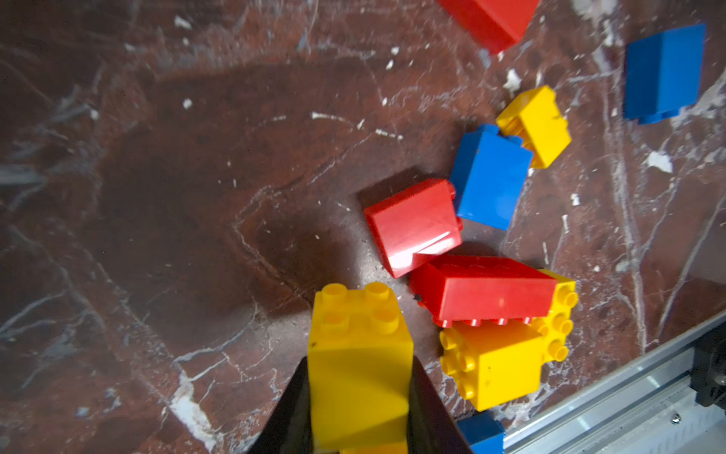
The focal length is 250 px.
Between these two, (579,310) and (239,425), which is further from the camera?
(579,310)

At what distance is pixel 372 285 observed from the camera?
0.097 m

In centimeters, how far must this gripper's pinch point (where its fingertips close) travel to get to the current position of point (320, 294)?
3.1

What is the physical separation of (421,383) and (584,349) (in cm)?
19.3

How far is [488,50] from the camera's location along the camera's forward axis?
12.4 centimetres

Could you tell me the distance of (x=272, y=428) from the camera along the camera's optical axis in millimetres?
62

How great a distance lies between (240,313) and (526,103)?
0.540 ft

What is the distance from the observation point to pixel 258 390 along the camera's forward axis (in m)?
0.131

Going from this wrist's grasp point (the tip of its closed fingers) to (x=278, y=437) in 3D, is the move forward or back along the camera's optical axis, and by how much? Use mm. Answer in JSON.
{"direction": "back", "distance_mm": 34}

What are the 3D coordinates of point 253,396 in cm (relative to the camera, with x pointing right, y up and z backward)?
(-5.6, -8.1, -13.0)

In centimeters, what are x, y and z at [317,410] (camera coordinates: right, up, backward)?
(-1.3, -5.2, -7.8)

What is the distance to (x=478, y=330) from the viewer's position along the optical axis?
0.134 meters

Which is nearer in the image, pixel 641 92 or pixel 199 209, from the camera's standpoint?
pixel 199 209

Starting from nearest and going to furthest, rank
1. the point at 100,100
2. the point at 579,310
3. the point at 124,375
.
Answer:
the point at 100,100
the point at 124,375
the point at 579,310

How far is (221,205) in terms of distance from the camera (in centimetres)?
10.9

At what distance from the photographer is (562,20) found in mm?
132

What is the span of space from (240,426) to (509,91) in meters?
0.214

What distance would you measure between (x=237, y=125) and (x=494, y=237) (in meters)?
0.143

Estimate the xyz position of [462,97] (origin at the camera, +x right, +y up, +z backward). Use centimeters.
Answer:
(5.0, 6.0, -12.7)

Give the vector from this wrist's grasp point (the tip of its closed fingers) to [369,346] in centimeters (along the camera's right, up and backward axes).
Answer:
(0.3, 1.7, 1.8)

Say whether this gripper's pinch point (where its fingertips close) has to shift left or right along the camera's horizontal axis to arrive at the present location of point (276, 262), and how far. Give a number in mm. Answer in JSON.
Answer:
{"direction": "left", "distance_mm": 39}

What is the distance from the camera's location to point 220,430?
0.425ft

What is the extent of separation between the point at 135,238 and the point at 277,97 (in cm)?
7.9

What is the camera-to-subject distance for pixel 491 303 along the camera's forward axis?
0.117 m

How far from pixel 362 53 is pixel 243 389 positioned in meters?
0.160

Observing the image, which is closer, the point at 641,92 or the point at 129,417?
the point at 129,417

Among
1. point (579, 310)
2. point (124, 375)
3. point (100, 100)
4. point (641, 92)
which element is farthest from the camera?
point (579, 310)
